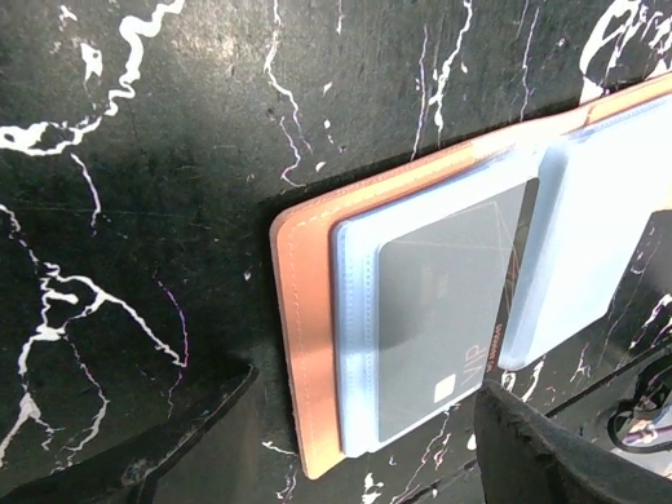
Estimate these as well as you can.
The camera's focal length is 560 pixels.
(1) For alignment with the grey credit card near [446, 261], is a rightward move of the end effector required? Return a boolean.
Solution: true
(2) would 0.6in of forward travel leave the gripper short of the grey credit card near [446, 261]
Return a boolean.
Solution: true
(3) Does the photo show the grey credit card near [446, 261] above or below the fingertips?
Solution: above
